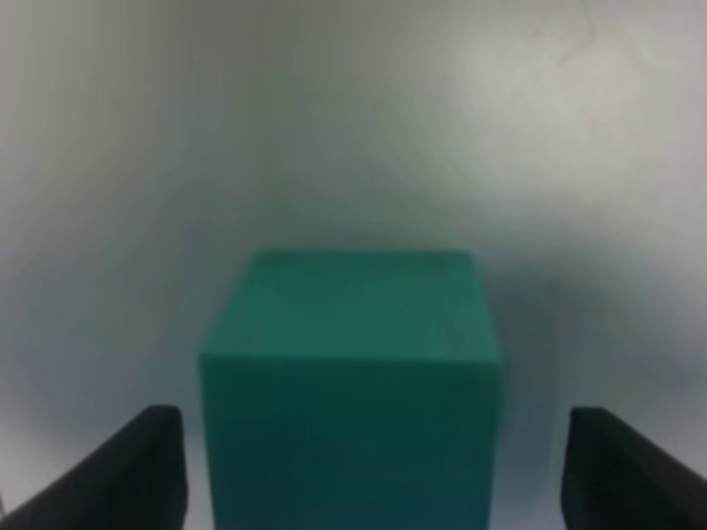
whether the point at <173, 401> is farther from the viewer than the point at <407, 413>
Answer yes or no. Yes
The point at <336, 326> is how far from the camera? About 10.5 centimeters from the camera.
Find the distance between the point at <556, 254> and the camera. Roughly 12.6 centimeters.
Is the point at <685, 383> or is the point at <407, 497> the farther one from the camera? The point at <685, 383> is the more distant one.
What is the true 3D distance from the point at <336, 326> to the point at <173, 401>? My estimate is 5.7 centimeters.
Give an estimate of the distance between the point at <351, 89> and the point at <685, 383>. They're about 8.8 centimeters apart.
Distance of the point at <351, 89> from the lens? Its depth is about 11.7 centimeters.
Estimate the real-world distance between the point at <407, 413> and the point at <556, 254>. They're about 4.7 centimeters apart.
